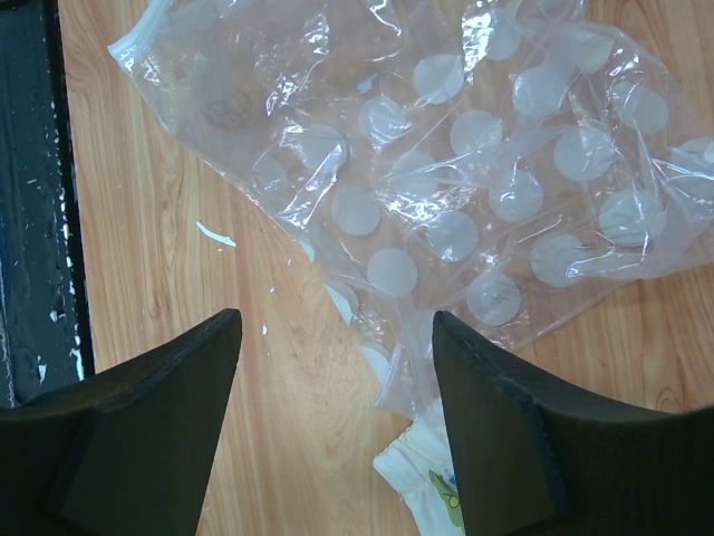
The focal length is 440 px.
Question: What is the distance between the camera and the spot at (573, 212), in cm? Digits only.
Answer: 23.6

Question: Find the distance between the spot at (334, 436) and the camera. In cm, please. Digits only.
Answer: 26.8

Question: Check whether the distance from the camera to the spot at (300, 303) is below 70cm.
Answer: yes

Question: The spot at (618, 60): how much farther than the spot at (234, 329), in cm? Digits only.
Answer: 8.5

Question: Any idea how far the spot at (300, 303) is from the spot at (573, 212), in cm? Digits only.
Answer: 16.7

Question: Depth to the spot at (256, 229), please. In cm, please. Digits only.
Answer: 28.3

